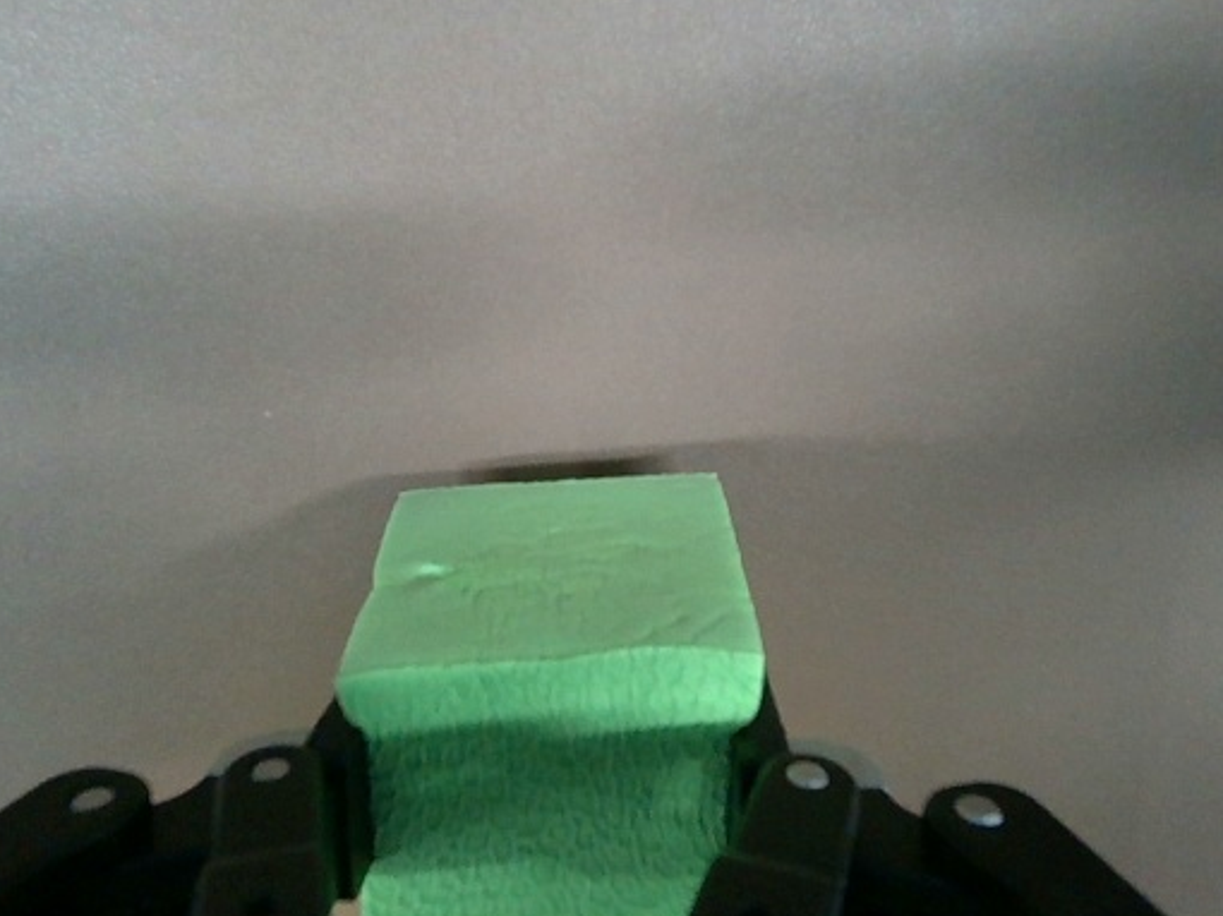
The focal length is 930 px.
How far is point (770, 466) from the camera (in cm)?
20.2
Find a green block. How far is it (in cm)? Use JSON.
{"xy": [552, 675], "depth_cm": 13.0}
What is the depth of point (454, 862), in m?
0.137
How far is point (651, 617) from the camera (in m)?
0.139
